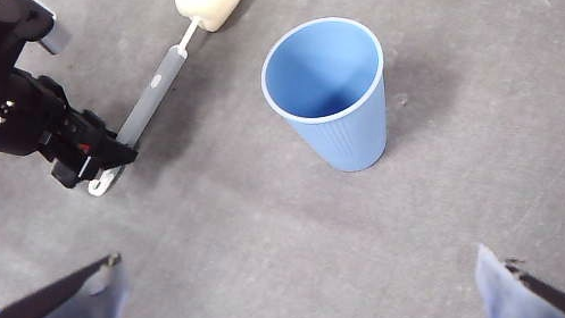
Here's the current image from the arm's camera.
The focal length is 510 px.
1. Relative to the gripper, is the cup near 326,91 on the left side? Write 1 for yes and 0 for no.
0
2. Sideways direction to move the gripper away from the brush near 156,91?
right
